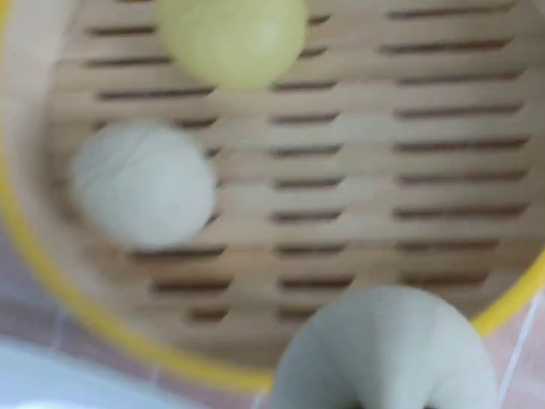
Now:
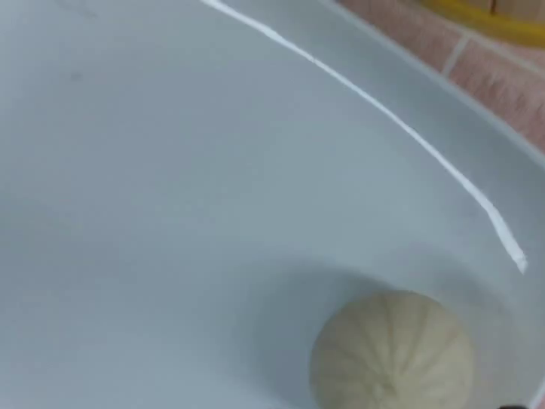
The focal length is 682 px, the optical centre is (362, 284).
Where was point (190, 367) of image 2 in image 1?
out of view
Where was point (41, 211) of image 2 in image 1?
out of view
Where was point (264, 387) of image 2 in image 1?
out of view
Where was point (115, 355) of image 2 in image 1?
out of view
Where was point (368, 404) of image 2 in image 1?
out of view
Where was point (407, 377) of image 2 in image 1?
out of view
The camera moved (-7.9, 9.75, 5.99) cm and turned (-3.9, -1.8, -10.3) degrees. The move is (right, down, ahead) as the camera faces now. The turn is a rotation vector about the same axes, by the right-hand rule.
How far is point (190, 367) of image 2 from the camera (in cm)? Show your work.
In image 1: out of view, so can't triangulate
Depth ≈ 25.1 cm
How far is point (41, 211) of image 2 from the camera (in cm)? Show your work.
In image 1: out of view, so can't triangulate
Depth ≈ 25.8 cm
